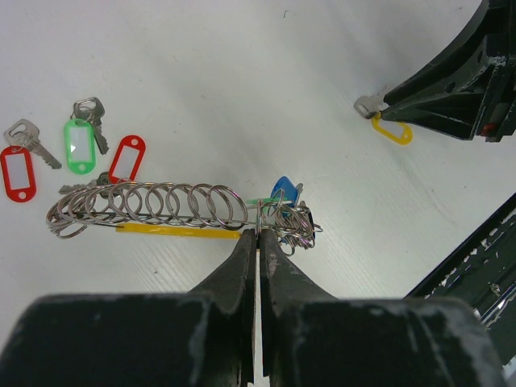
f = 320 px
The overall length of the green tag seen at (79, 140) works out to 4.9 centimeters.
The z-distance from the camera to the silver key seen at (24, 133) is 26.7 centimeters.
